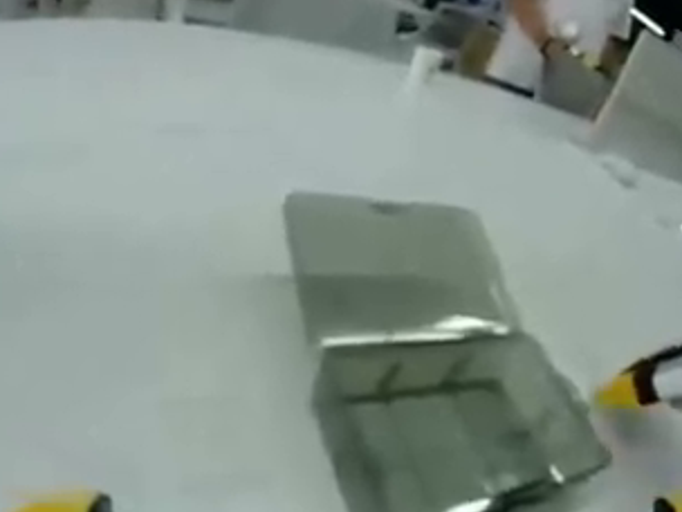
Relative to the camera, the guide fixture located at (443,439) sits at a depth of 28.8 centimeters.
Between the point at (120,28) and the guide fixture located at (443,439), the distance is 102.9 centimeters.
Along the camera's viewing axis, the point at (283,441) is 26.0 centimeters out.
In this image, the depth of the point at (570,108) is roughly 150.6 centimeters.
Measured from the camera, the farther of the point at (629,254) and the point at (120,28) is the point at (120,28).
The depth of the point at (537,394) is 30.8 centimeters.
